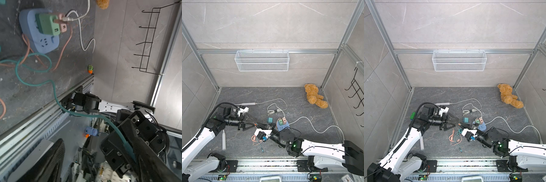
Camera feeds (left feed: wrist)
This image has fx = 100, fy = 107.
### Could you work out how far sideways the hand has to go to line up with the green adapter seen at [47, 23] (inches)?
Roughly 4.7in to the left.

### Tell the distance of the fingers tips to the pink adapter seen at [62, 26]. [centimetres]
The fingertips are 28.2cm from the pink adapter seen at [62, 26].

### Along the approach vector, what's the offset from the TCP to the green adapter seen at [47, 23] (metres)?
The green adapter seen at [47, 23]: 0.209m.

